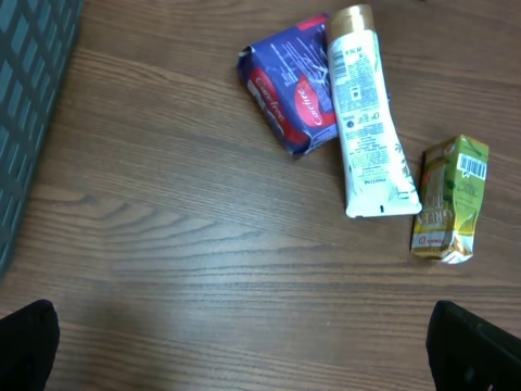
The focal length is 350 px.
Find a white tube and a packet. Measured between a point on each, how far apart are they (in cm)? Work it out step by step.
White tube: at (381, 189), depth: about 36.1 cm
Packet: at (454, 178), depth: about 37.2 cm
Offset in the image plane: about 8.3 cm
Depth offset = 37.2 - 36.1 = 1.1 cm
Total distance = sqrt(offset in the image plane^2 + depth offset^2) = sqrt(8.3^2 + 1.1^2) = 8.4 cm
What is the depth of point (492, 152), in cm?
45.8
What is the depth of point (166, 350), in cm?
33.5
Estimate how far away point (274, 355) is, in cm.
35.1
